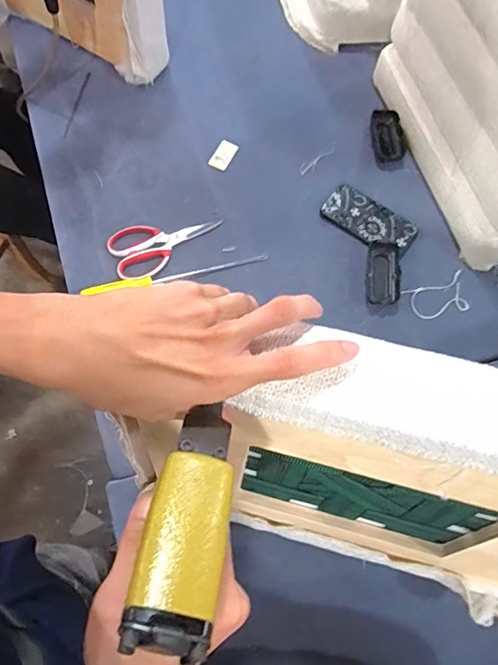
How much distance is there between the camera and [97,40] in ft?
3.00

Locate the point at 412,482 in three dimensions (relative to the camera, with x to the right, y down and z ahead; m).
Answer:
(0.123, 0.112, 0.352)

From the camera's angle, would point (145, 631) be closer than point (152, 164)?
Yes

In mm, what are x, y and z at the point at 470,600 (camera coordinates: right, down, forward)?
(269, 326, 573)

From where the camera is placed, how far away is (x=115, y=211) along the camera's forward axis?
0.81 meters

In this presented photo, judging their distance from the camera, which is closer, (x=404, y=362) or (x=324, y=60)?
(x=404, y=362)

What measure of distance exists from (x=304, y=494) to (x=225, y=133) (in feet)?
2.21

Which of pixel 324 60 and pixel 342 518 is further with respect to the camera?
pixel 324 60

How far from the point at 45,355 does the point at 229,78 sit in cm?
84.1

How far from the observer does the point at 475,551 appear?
46.4cm

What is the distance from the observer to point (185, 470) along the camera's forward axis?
0.828 feet

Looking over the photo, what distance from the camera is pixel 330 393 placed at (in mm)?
289

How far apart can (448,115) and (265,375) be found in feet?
2.34

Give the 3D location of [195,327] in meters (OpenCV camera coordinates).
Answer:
(-0.032, -0.003, 0.276)

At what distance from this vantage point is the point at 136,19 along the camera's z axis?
0.80 meters

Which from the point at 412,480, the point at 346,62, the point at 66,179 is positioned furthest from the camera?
the point at 346,62

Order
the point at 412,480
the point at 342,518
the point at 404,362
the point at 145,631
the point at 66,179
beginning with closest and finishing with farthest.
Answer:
the point at 145,631 → the point at 404,362 → the point at 412,480 → the point at 342,518 → the point at 66,179

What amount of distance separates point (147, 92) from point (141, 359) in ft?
2.74

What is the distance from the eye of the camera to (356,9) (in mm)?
930

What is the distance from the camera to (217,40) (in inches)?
37.07

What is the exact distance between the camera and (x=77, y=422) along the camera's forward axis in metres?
1.44

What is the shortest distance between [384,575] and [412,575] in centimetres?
3.6

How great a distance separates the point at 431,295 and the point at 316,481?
450 mm
